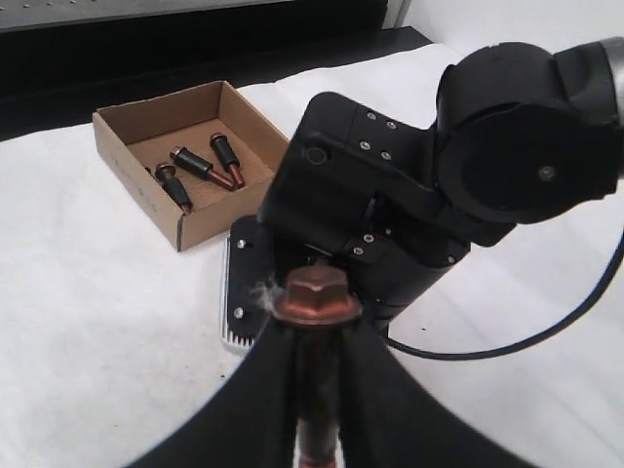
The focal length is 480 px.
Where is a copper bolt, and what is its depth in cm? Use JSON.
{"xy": [315, 296], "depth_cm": 10.3}
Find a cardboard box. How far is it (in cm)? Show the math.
Pixel: (146, 119)
Edge pixels: (132, 195), (251, 104)
Size in pixels = √((251 - 132)² + (195 - 104)²) = 150 px
Actual size ≈ 16.2 cm
Distance = focal length · actual size / size in pixels = 480 · 16.2 / 150 = 51.8 cm
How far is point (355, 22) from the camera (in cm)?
84.9
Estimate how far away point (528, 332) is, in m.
0.45
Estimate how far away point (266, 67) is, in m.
0.70
